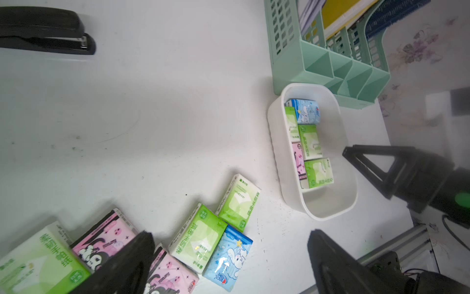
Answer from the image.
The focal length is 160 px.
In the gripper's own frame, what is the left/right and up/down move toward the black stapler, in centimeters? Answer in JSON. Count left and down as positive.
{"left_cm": 24.1, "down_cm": -11.7}
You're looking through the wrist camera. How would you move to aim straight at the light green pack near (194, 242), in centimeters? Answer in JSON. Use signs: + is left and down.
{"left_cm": 5.3, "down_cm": 13.4}
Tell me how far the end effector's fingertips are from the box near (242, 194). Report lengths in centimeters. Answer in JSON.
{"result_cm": 18.4}
